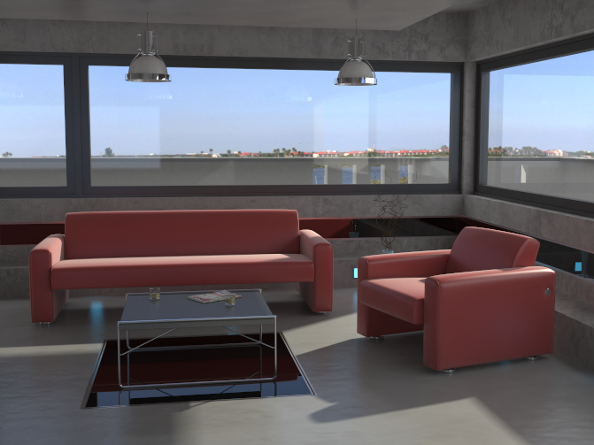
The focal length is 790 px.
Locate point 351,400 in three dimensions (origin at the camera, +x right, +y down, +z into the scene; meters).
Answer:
(0.33, 1.10, 4.83)

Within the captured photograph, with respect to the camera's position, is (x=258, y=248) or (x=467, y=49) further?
(x=467, y=49)

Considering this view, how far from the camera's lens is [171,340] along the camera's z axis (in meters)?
6.29

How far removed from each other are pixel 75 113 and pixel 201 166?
1398 millimetres

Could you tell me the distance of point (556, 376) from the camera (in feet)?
17.3

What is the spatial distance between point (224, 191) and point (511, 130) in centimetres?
311

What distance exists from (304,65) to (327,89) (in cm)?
38

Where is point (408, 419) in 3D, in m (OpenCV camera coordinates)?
(0.64, 1.13, 4.48)

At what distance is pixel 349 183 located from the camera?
882 cm

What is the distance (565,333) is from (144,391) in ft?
10.1

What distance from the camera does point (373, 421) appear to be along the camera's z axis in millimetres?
4463

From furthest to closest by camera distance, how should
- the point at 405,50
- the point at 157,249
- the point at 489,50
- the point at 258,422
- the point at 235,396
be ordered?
1. the point at 405,50
2. the point at 489,50
3. the point at 157,249
4. the point at 235,396
5. the point at 258,422

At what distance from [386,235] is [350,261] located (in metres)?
0.63

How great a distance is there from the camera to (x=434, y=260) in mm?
6356

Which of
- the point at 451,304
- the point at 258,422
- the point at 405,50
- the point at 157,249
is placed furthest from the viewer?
the point at 405,50

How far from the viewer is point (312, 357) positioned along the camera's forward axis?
18.9 ft

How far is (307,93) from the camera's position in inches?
340

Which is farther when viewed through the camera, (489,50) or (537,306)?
(489,50)

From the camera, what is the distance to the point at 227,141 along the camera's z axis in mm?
8563

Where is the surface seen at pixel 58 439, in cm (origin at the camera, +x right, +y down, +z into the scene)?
(-127, 116, 425)

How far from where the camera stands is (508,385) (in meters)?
5.09

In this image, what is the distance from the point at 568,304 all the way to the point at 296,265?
232cm

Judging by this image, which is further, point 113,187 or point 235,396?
point 113,187
